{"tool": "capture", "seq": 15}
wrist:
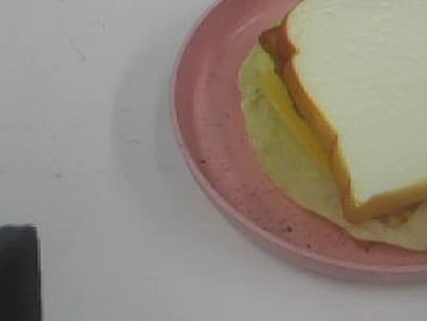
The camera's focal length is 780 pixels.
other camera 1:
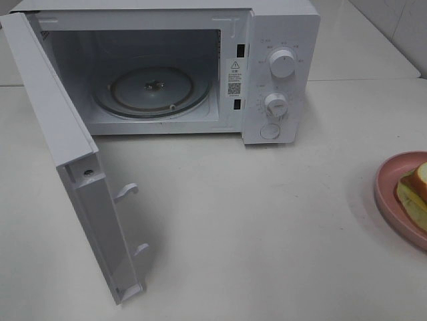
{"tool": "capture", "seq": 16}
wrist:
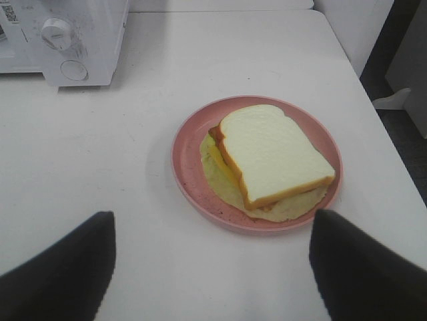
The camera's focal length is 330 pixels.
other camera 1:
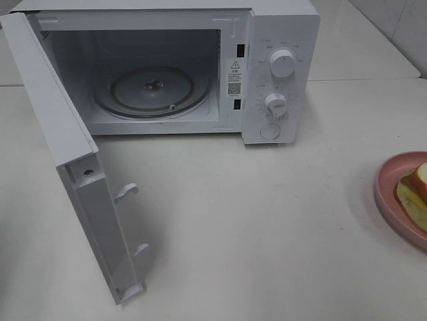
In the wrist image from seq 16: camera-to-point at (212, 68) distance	56.8cm
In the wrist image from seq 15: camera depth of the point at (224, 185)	40.5cm
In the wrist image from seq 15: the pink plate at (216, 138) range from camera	42.2cm
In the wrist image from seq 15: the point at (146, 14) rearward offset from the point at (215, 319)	11.1cm
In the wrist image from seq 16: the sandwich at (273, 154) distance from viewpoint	38.5cm
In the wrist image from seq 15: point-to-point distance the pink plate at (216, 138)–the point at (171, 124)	3.0cm
